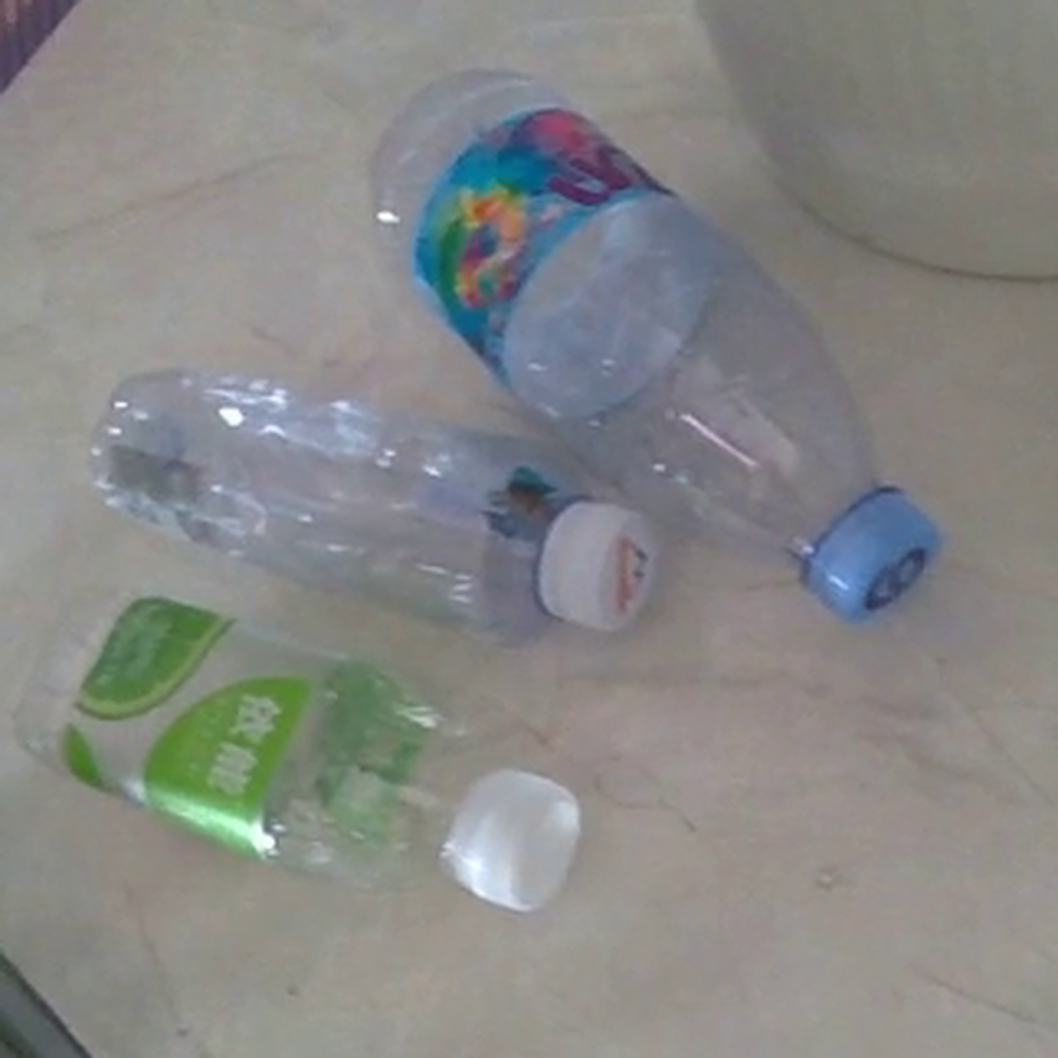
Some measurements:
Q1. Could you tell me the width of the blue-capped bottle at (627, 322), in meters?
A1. 0.066 meters, roughly.

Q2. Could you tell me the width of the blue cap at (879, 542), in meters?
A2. 0.030 meters, roughly.

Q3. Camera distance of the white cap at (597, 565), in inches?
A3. It's roughly 12.7 inches from the lens.

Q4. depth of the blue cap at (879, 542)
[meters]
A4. Maybe 0.296 meters.

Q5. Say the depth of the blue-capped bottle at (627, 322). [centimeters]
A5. Somewhere near 31.9 centimeters.

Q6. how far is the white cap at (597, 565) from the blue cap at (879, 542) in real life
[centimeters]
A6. My estimate is 7.0 centimeters.

